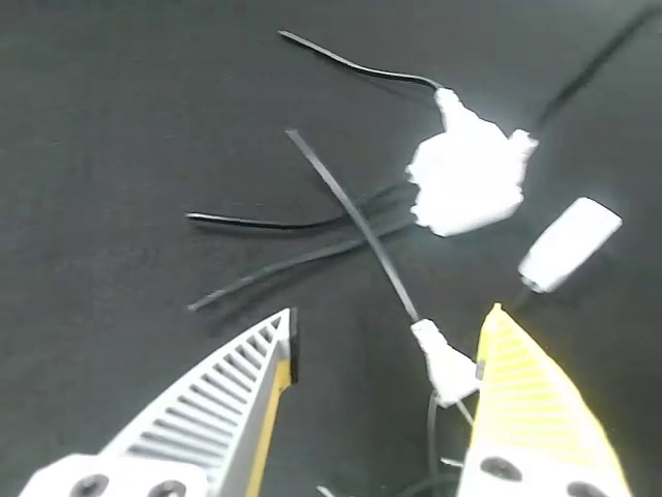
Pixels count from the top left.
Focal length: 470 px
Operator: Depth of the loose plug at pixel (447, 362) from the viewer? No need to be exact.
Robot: 0.22 m
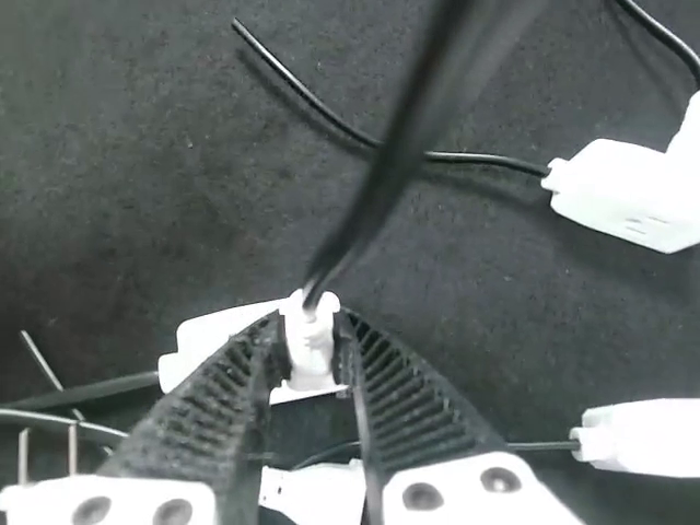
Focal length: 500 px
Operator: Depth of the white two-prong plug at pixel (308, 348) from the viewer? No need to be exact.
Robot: 0.12 m
